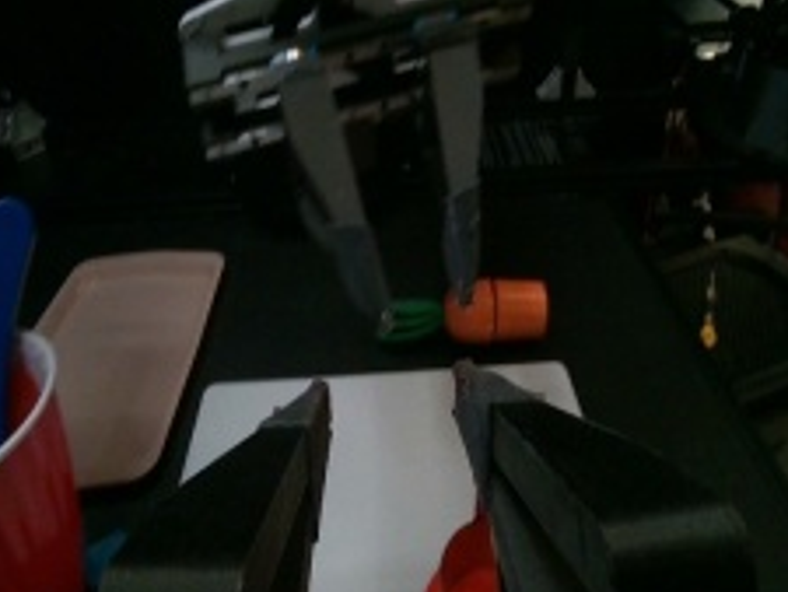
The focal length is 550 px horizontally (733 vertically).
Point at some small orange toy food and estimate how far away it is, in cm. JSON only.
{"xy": [506, 306], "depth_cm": 39.9}
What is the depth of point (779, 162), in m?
0.497
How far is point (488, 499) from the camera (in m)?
0.125
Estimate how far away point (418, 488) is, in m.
0.328
